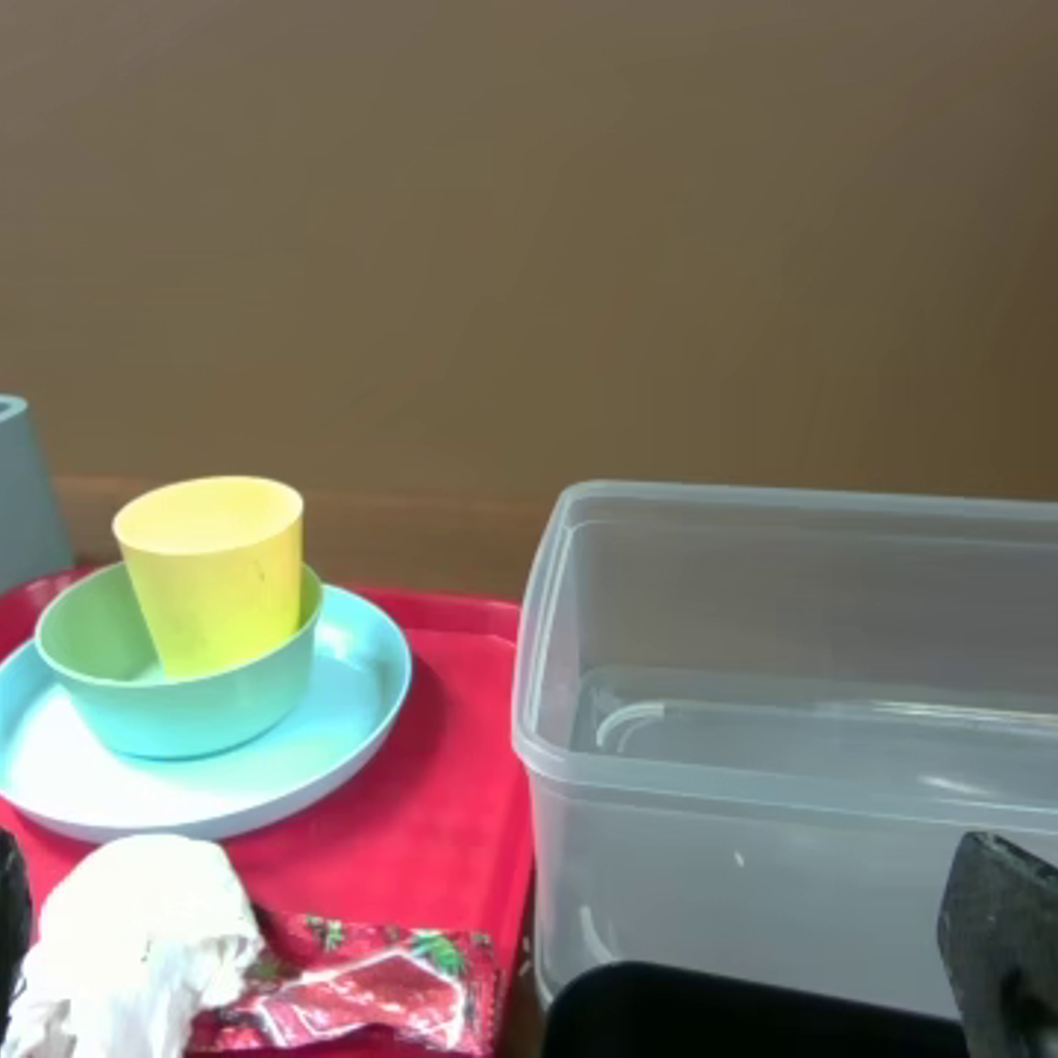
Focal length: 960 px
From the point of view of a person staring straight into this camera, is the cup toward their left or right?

Right

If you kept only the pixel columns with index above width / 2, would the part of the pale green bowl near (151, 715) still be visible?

No

